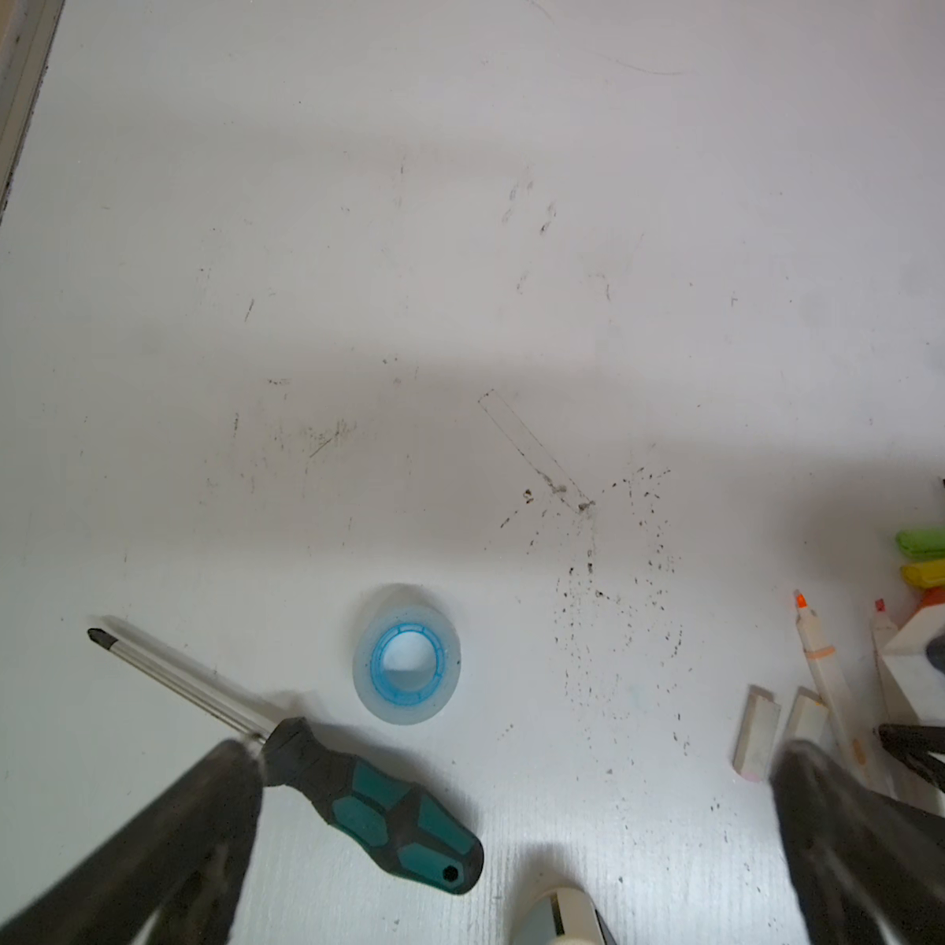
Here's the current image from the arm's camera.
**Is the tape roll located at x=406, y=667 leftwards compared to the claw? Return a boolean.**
true

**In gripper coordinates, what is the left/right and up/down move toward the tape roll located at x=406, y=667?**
The gripper should go 5.4 centimeters to the left and 11.3 centimeters down.

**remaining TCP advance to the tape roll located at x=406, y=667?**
Around 13.5 centimeters to go.

